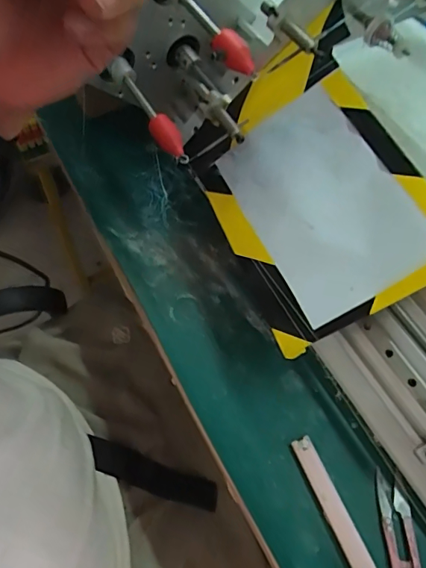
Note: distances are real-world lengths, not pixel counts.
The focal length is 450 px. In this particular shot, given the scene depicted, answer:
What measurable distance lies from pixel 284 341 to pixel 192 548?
284 mm

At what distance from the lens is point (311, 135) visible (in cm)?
37.5

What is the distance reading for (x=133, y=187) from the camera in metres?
0.497

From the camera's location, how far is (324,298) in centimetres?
34.2

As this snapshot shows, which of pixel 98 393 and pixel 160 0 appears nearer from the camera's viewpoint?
pixel 160 0

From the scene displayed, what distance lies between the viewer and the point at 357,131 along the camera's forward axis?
35.9cm

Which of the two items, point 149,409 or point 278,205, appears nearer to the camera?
point 278,205

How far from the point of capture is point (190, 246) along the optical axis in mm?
466

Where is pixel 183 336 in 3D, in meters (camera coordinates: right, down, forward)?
(-0.028, 0.048, 0.420)

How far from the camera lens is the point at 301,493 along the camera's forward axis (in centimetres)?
37.3

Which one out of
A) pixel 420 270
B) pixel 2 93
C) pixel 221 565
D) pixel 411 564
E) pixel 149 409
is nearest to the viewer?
pixel 2 93

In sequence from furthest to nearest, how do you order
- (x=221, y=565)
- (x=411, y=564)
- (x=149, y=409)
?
(x=149, y=409) → (x=221, y=565) → (x=411, y=564)

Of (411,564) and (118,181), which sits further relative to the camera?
(118,181)

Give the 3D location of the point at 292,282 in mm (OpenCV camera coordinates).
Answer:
(60, -2, 355)

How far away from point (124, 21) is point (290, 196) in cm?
19.2

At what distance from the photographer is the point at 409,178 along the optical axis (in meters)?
0.334

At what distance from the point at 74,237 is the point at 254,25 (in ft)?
2.630

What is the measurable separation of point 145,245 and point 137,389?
0.185 metres

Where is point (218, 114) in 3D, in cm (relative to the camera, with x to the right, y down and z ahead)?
(0.4, -13.8, 36.4)

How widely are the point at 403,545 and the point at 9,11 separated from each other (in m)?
0.439

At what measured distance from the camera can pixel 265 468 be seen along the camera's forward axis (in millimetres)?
382

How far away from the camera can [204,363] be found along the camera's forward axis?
1.358 ft

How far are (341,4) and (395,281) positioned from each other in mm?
211
